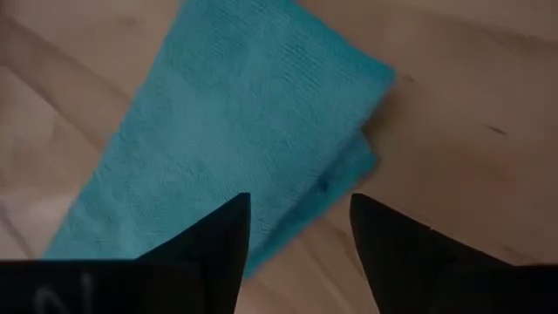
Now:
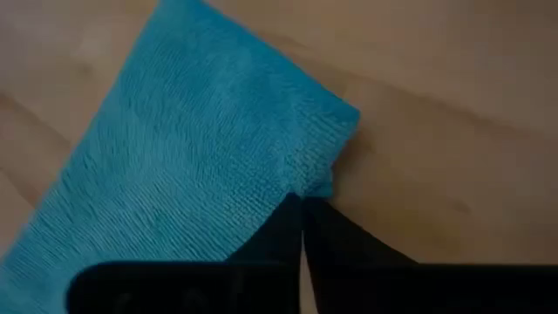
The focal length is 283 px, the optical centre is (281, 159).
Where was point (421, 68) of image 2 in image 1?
out of view
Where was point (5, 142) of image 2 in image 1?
[75, 85]
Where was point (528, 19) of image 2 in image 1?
out of view
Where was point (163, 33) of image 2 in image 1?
out of view
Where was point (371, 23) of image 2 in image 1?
out of view
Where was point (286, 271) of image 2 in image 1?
on the gripper
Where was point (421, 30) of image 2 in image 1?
out of view
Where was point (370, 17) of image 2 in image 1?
out of view
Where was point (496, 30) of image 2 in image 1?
out of view
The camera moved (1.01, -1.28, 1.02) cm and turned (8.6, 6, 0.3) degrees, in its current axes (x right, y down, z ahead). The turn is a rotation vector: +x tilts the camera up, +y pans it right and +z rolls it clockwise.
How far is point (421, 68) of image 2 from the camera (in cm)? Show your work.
Same point in image 1: out of view, so can't triangulate
Depth by eye ~ 10.1 cm
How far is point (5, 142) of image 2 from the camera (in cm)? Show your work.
Same point in image 1: (75, 85)
Lens distortion: small
With the camera's turn undone = (75, 85) rotated by (-8.6, -6, -0.3) degrees = (32, 126)
Parallax in x = 32 - 5 = 27 px
Pixels from centre = 32 - 281 = -249 px
Depth = (focal length * move right - pixels from centre * move ahead) / parallax = (283 * 1.01 - (-249) * 1.02) / 27 = (285.83 - (-253.98)) / 27 = 539.81 / 27 = 20.0 cm
